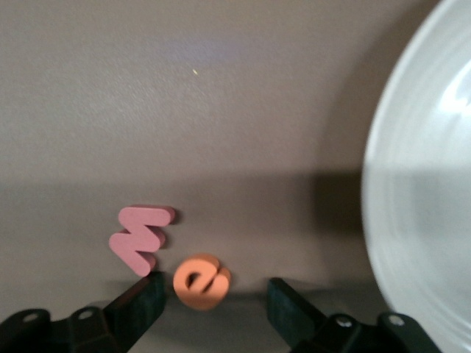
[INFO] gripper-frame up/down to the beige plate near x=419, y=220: Up 4.5 centimetres
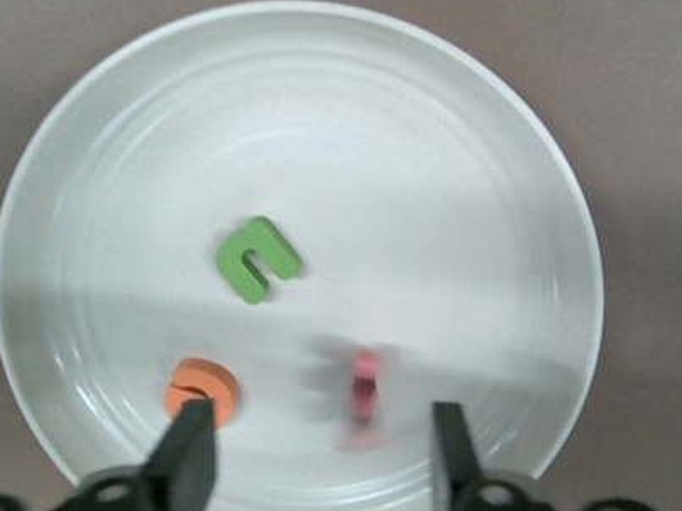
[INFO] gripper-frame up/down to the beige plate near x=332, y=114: Up 8.1 centimetres
